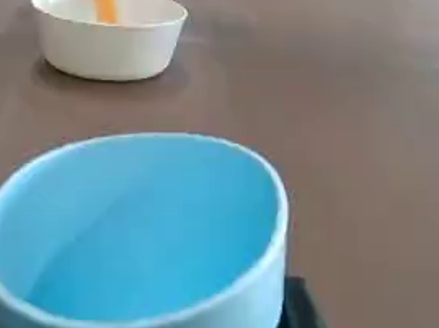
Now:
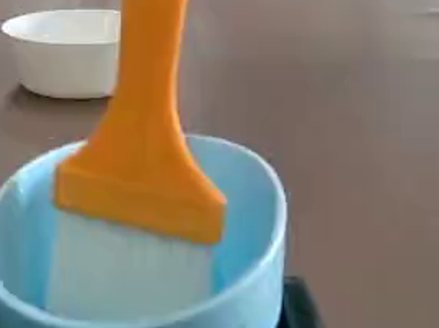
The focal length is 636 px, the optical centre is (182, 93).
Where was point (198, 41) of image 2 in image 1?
[223, 31]
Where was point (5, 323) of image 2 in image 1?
on the gripper
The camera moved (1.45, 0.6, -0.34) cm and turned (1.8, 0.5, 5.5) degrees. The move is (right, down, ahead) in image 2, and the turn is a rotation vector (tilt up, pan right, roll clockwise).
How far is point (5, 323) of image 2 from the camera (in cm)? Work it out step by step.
Same point in image 1: it moves with the camera, so can't triangulate
Estimated depth ≈ 11.1 cm
